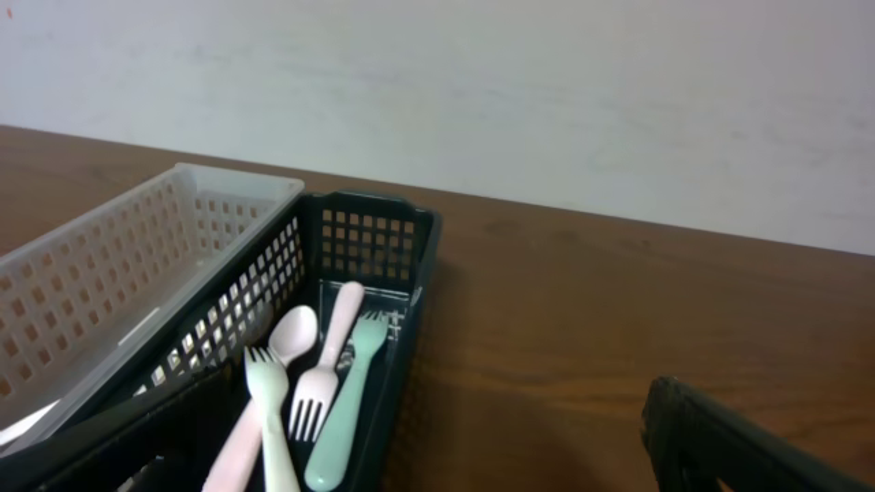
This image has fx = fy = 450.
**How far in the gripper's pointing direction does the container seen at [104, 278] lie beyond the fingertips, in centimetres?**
20.5 centimetres

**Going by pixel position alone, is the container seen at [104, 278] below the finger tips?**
No

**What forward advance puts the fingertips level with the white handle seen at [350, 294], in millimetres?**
246 millimetres

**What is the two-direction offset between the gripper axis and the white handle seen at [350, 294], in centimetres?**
Left 7.0 centimetres; down 12.0 centimetres

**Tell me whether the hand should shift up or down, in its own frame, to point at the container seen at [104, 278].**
Down

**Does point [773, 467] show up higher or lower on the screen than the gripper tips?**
Lower

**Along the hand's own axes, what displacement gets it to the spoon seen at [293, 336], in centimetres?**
Left 10.7 centimetres; down 13.0 centimetres; forward 20.1 centimetres

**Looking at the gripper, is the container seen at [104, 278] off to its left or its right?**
Left

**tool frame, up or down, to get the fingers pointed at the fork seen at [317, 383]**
Down

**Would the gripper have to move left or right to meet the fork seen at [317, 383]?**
Left

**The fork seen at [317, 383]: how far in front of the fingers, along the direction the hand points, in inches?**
5.9 inches

